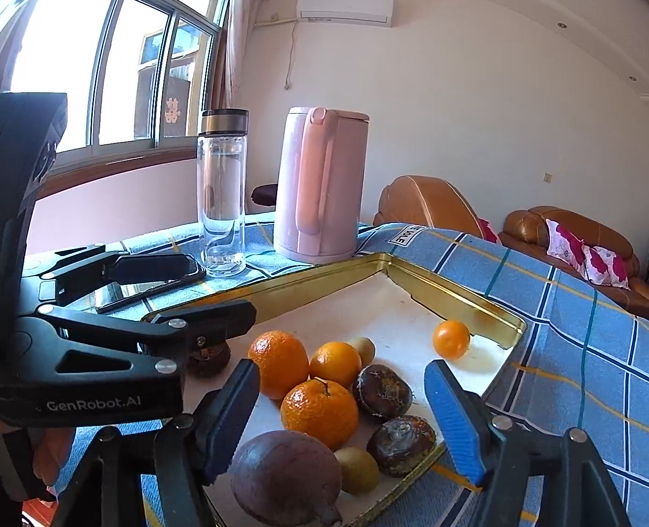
* **farther item, the surface at (507, 318) vs the surface at (386, 301):** the surface at (386, 301)
* **the surface at (386, 301) → the surface at (288, 421) length:** 20.0cm
* **closer to viewer the surface at (323, 86) vs the surface at (288, 421):** the surface at (288, 421)
* **closest to lens, the surface at (119, 335) or the surface at (476, 382):** the surface at (119, 335)
* **the surface at (279, 82) depth:** 210.3cm
* **range the surface at (119, 335) to the surface at (323, 86):** 252.4cm
